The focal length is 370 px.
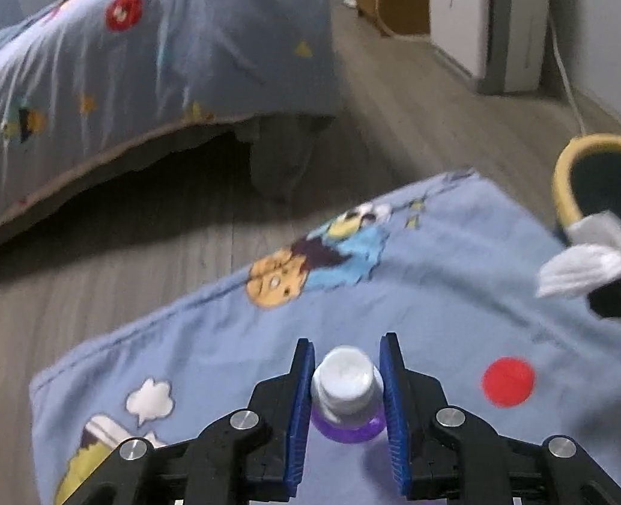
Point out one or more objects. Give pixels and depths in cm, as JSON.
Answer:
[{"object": "blue cartoon-print cloth", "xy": [427, 276], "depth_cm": 27.9}, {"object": "blue quilt", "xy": [121, 59], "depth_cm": 53.6}, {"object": "bin", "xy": [566, 174], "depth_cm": 28.8}, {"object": "white cap", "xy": [348, 385], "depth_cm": 9.6}]

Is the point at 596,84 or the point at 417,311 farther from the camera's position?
the point at 596,84

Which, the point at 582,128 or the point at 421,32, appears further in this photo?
the point at 421,32

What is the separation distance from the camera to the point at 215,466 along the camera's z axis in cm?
6.0

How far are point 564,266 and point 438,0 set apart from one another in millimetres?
1196

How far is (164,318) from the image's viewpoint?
0.995 ft

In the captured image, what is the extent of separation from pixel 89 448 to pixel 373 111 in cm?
94.7

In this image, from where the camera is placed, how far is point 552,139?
2.434 feet

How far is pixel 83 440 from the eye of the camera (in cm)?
24.1

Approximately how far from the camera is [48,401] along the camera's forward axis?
0.867 ft

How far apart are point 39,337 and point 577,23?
5.066 ft

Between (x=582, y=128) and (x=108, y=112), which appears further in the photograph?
(x=582, y=128)

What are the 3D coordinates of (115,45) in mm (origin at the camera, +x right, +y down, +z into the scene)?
(-361, -366, 522)

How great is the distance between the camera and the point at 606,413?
6.93 inches

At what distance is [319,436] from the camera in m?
0.224

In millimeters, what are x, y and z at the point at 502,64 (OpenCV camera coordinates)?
(531, -543, 853)

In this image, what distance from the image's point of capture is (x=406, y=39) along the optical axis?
1321mm

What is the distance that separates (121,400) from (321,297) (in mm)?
191
